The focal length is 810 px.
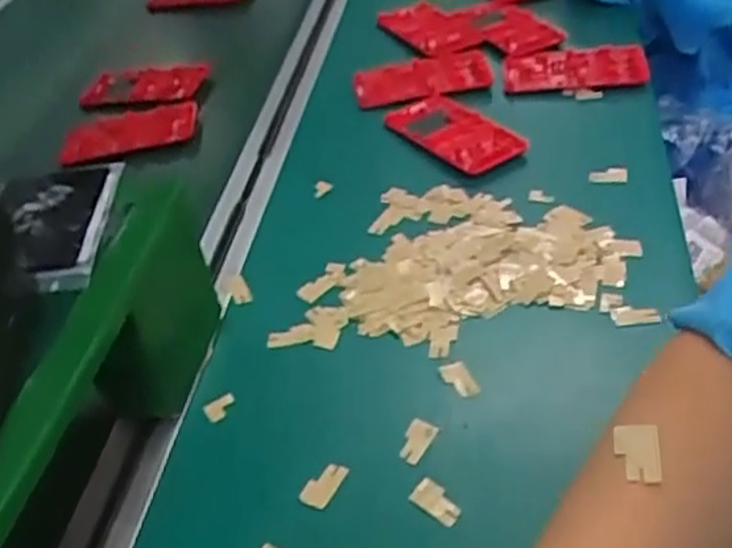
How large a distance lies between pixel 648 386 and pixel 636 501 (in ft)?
0.202

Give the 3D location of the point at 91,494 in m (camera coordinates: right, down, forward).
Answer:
(-0.162, 0.130, 0.478)

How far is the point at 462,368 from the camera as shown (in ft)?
1.595

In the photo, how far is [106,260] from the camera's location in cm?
42.9

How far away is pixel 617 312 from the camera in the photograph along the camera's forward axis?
0.502m

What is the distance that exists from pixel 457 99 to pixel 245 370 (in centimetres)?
34.0

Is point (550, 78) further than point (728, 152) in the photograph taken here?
No

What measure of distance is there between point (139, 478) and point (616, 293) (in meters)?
0.311

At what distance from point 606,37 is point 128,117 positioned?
0.537 m

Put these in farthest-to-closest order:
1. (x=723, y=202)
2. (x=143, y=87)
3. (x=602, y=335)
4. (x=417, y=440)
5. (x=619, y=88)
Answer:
(x=723, y=202) → (x=143, y=87) → (x=619, y=88) → (x=602, y=335) → (x=417, y=440)

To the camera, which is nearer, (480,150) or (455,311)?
(455,311)

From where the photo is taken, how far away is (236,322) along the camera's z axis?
540mm

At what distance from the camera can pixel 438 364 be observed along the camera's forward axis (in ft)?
1.620

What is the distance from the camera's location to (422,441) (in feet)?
1.469

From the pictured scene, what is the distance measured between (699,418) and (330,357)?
0.849 feet

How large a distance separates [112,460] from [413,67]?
466mm

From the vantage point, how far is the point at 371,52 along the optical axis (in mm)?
824

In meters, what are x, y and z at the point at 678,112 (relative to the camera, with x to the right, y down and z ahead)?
(0.356, -0.184, 0.927)

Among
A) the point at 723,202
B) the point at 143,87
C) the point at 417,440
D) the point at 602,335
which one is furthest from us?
the point at 723,202

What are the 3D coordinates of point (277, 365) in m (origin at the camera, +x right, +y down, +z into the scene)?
(-0.056, 0.058, 0.510)

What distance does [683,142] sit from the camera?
0.899 meters

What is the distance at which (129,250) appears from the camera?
445 mm
